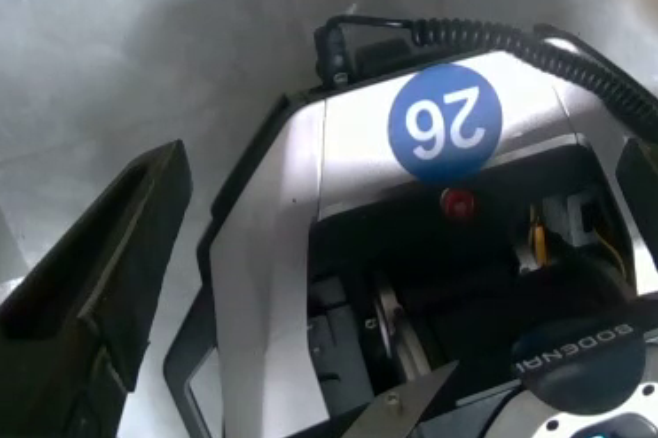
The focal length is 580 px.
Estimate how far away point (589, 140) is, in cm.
52.0
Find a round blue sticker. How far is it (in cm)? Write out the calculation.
Pixel: (444, 121)
Endpoints: (445, 64), (445, 181)
Span in pixels = 181 − 64 = 117 px
Physical span ≈ 10.1 cm
Depth = focal length × physical span ÷ span in pixels = 580 × 10.1 ÷ 117 = 50.1 cm
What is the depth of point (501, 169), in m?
0.512
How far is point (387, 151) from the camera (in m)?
0.486
